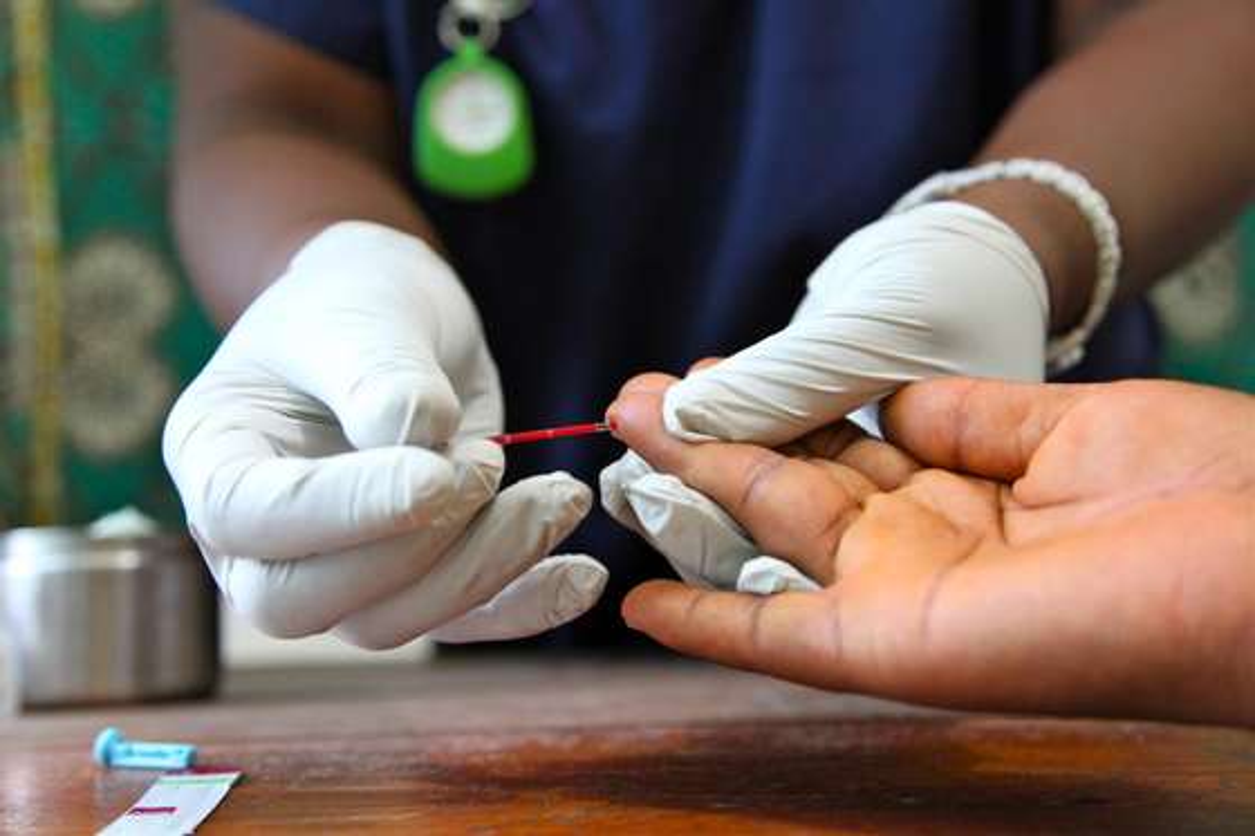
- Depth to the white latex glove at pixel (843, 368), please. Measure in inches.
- It's roughly 23.8 inches from the lens.
